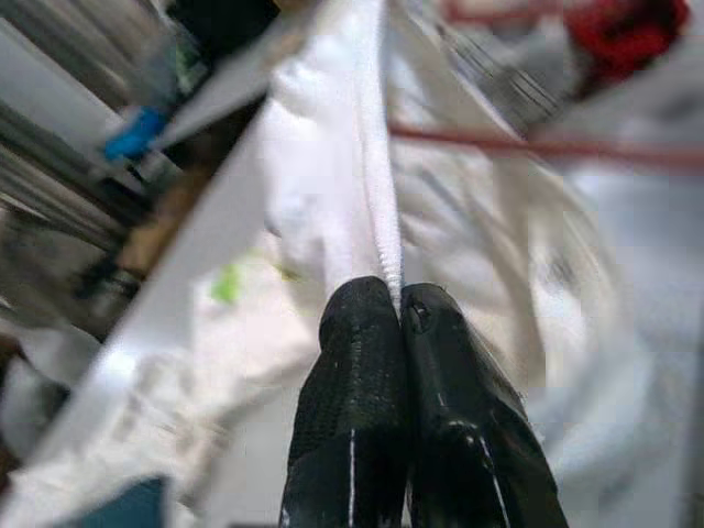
Query: I'd like the distance from the camera to the spot at pixel (288,336).
Result: 38.7 centimeters.
Query: If I'm looking through this camera, how far away is the spot at pixel (261,336)?
Result: 41.4 centimeters.
Query: Please verify whether the lens is less than 26 centimeters from the spot at pixel (50,492). (yes/no)
Result: No.
Query: Give the depth of the spot at pixel (583,23) relative to the camera.
Result: 29.7 centimeters.
